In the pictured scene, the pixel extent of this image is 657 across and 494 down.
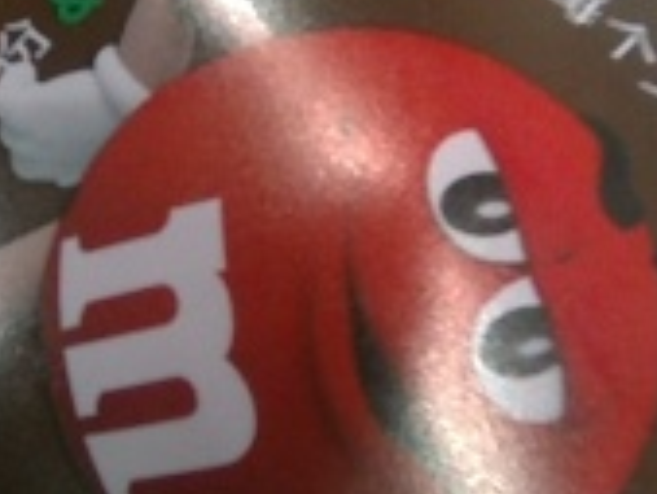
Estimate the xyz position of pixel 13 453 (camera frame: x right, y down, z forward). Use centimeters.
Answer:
(-1.6, 1.1, 4.2)

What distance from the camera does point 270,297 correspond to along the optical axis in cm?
4.4

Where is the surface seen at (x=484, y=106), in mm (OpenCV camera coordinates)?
(8, -8, 47)

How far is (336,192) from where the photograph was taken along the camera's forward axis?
0.04m

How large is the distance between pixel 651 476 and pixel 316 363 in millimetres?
18

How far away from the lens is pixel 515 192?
0.05 meters

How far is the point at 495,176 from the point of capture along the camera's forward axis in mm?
46

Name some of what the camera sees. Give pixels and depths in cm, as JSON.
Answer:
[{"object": "red tin", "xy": [332, 262], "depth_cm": 4.4}]

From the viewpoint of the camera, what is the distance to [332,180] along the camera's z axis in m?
0.04

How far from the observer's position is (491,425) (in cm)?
4.5

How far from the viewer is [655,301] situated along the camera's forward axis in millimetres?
48

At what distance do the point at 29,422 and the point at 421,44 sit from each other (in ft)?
0.10

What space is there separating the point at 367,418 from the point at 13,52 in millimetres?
27

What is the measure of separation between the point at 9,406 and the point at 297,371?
0.049 feet

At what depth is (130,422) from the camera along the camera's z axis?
42 mm
